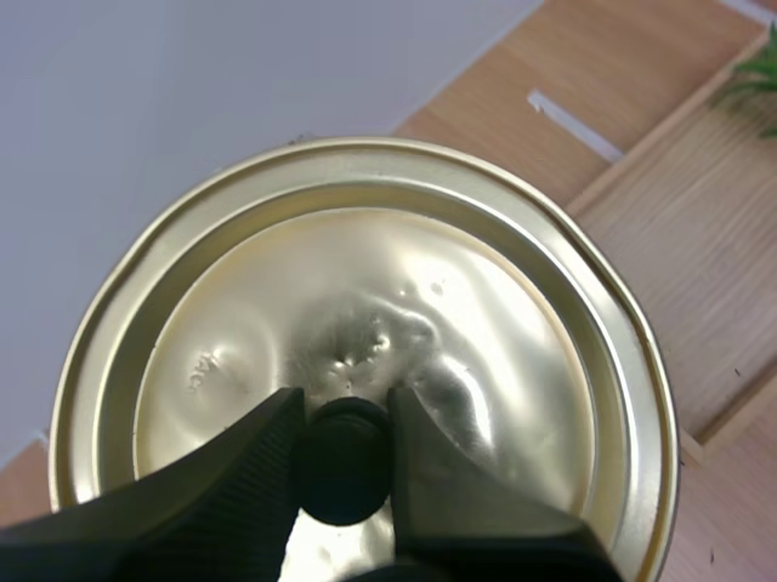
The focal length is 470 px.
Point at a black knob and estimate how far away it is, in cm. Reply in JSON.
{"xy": [341, 455], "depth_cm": 11.2}
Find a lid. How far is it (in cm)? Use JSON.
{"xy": [359, 266], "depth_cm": 15.3}
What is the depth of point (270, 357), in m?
0.151
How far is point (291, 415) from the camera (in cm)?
11.6
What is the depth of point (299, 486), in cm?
11.3
